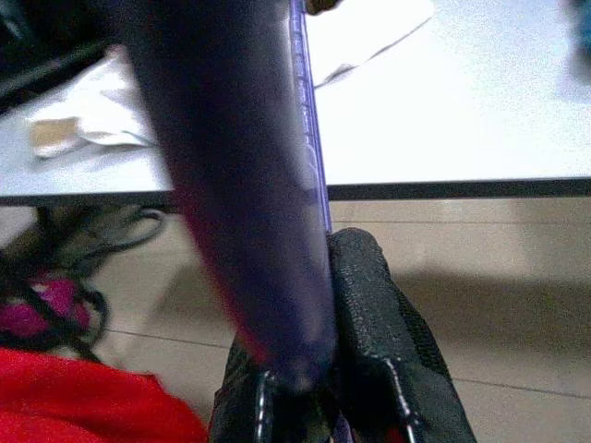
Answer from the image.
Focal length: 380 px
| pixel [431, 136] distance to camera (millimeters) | 308 |
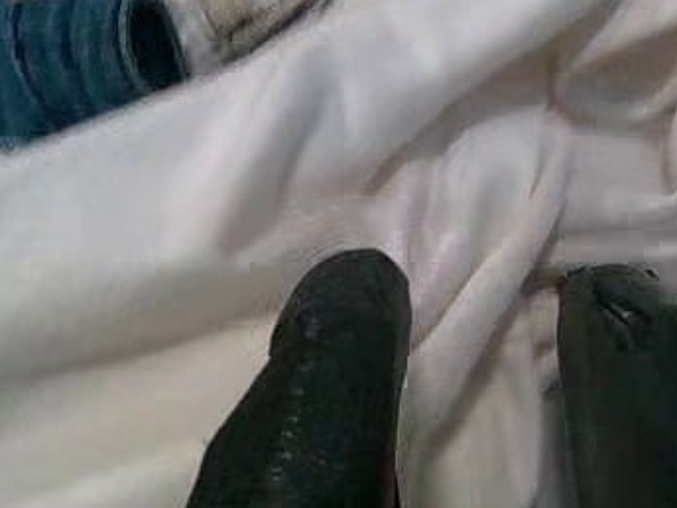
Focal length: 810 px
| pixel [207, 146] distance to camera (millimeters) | 119 |
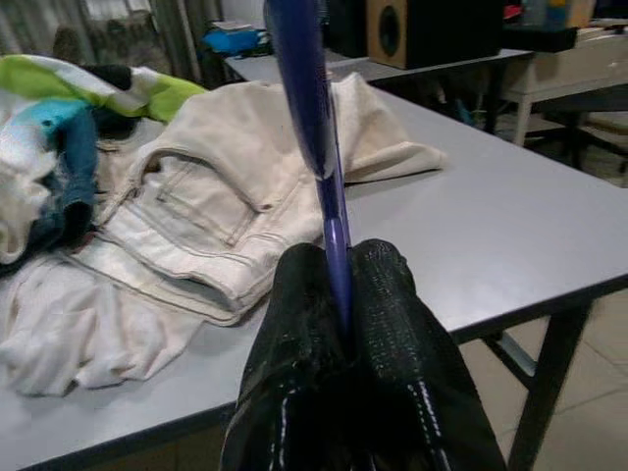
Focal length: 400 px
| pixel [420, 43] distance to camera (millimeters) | 943 |
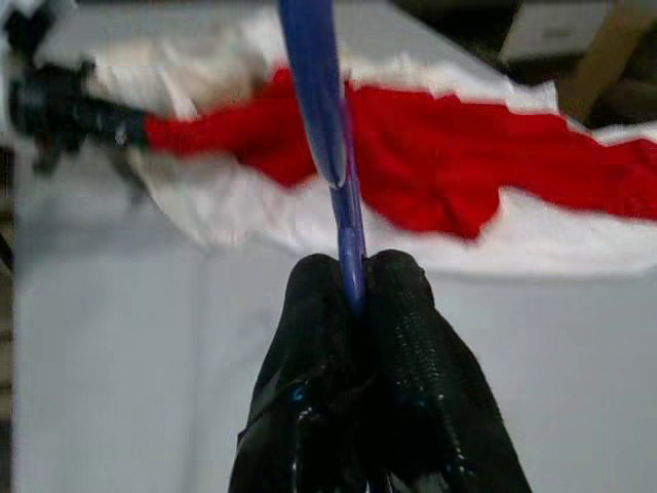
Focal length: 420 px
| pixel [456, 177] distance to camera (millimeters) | 425 |
